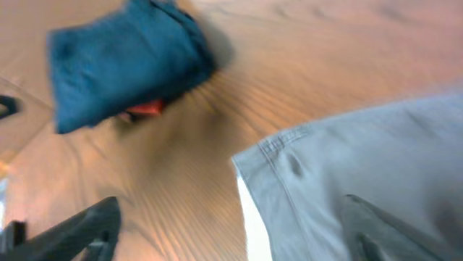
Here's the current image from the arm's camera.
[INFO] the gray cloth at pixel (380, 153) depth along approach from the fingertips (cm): 11.8
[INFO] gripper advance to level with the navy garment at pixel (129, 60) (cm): 31.6
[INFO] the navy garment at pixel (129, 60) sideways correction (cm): 16.4 to the left
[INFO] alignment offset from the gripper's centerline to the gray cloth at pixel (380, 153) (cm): 14.0 to the right / 3.9 down
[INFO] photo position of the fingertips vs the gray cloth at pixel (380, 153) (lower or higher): lower
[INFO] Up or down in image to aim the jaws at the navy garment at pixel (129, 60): up
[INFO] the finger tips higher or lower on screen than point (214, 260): higher
